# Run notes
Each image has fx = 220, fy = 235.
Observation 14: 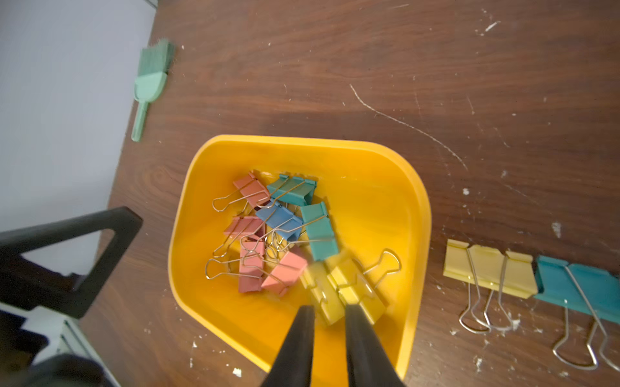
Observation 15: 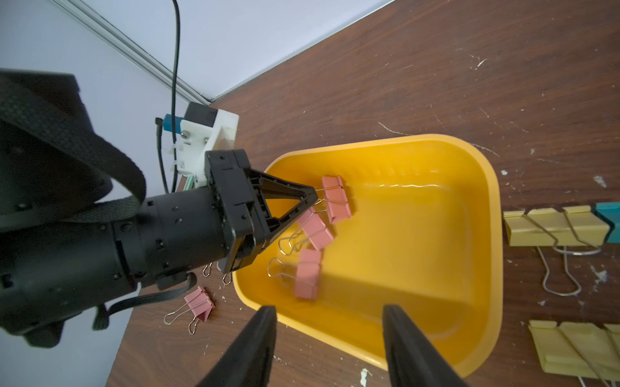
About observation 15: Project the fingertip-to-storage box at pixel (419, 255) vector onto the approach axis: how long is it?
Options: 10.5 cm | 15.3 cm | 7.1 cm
10.5 cm

